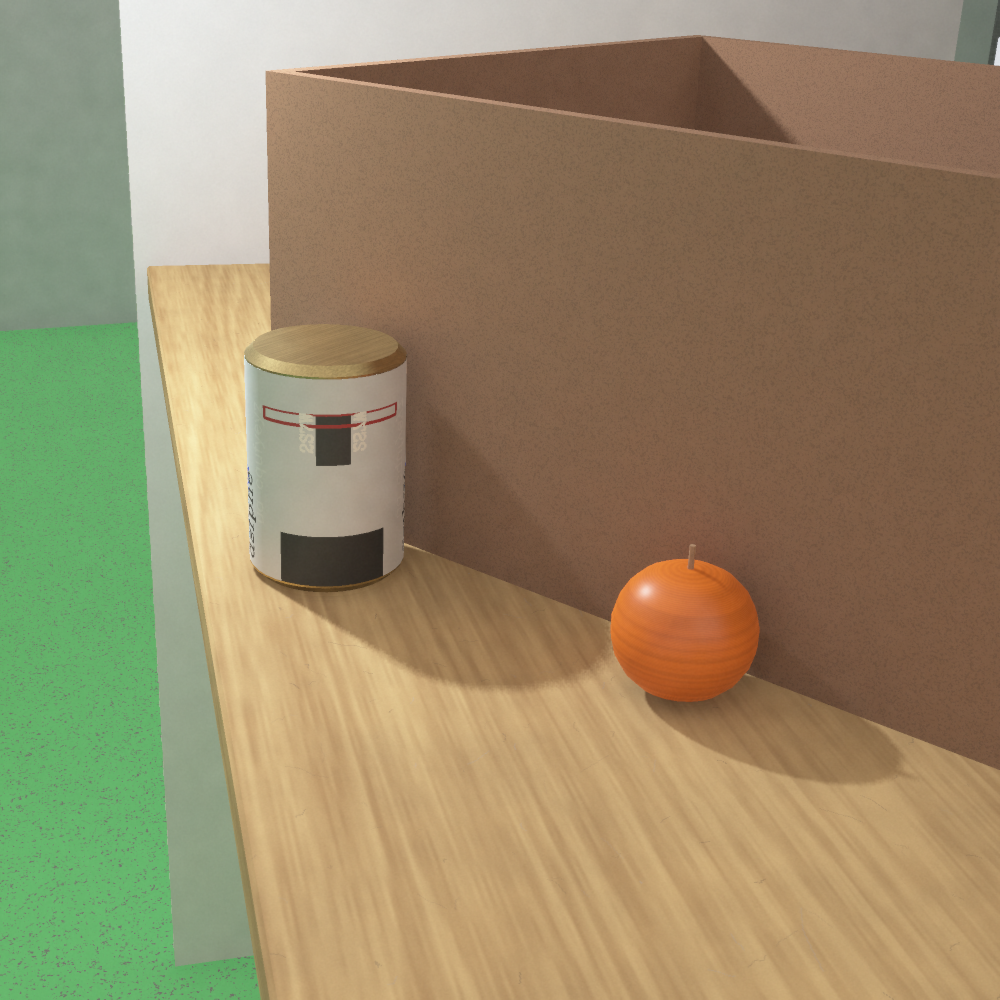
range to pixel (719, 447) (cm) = 59
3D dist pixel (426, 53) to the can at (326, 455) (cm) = 68
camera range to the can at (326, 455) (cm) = 64
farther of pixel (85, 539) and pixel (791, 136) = pixel (85, 539)
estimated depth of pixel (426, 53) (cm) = 122
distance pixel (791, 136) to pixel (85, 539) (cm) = 180
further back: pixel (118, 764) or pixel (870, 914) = pixel (118, 764)
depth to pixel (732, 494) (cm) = 60
